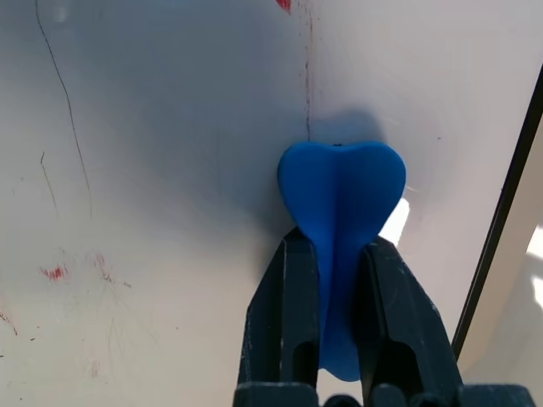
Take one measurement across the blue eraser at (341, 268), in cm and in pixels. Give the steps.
Physical span ≈ 6.8 cm
Edge pixels: (341, 145), (341, 378)
Apparent span = 378 - 145 = 233 px
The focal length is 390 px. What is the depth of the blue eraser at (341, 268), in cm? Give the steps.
Distance from the camera = focal length * physical span / apparent span = 390 * 6.8 / 233 = 11.4 cm
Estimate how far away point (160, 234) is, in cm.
12.9
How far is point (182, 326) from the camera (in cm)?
14.9
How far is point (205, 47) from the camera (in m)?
0.106
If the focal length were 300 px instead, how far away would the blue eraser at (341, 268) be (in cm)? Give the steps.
Distance from the camera = focal length * physical span / apparent span = 300 * 6.8 / 233 = 8.8 cm
